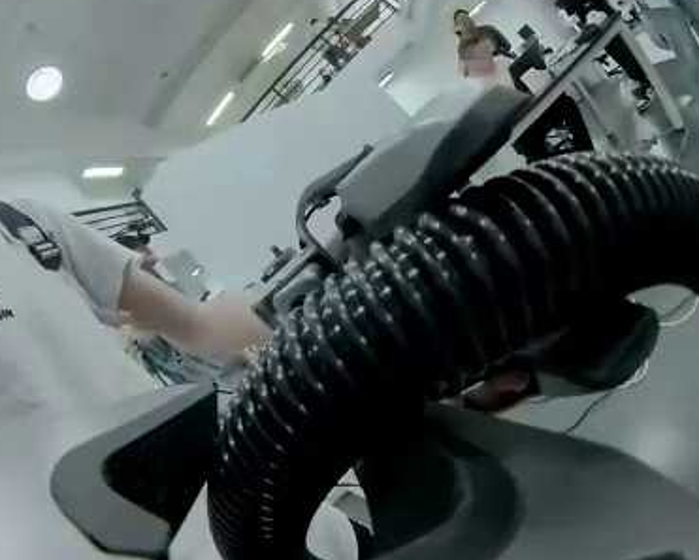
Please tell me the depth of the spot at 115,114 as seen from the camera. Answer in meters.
3.791 meters
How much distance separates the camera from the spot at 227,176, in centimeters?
379.9 centimeters
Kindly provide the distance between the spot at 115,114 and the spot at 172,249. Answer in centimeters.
322.3 centimeters
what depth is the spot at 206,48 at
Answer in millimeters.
4274 millimeters
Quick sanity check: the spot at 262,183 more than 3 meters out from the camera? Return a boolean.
true
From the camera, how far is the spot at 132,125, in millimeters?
4368 millimeters
